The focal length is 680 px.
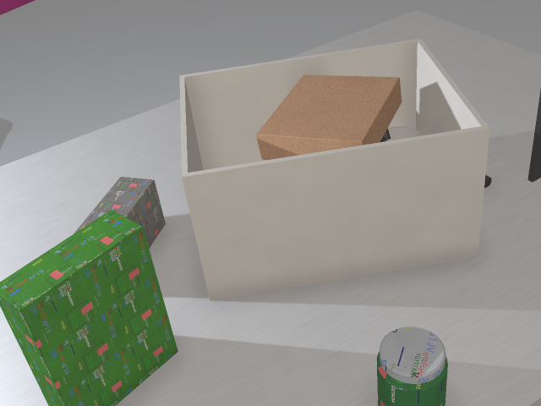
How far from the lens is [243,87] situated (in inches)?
43.93

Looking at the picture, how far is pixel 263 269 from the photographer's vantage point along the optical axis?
3.162ft

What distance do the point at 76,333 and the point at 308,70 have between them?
1.899ft

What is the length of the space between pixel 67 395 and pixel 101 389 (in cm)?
5.0

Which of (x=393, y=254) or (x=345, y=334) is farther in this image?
(x=393, y=254)

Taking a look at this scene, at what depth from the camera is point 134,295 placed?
2.670 ft

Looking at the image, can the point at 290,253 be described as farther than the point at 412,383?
Yes

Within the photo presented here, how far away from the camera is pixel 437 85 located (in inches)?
40.76

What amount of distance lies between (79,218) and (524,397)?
77.4 centimetres

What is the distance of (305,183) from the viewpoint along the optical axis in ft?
2.91

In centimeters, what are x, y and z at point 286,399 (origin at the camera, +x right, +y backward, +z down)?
(2.0, -83.3, 24.2)

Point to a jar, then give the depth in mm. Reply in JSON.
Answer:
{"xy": [412, 369], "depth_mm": 726}

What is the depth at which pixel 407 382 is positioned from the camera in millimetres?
727

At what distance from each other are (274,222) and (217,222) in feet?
0.25

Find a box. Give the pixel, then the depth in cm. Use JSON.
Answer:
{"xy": [330, 115], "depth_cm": 97.4}

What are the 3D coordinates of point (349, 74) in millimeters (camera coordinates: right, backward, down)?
(132, -1125, -213)

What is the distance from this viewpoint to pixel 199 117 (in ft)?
3.73

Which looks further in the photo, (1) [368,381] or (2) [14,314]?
(1) [368,381]

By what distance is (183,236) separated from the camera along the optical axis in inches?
43.93
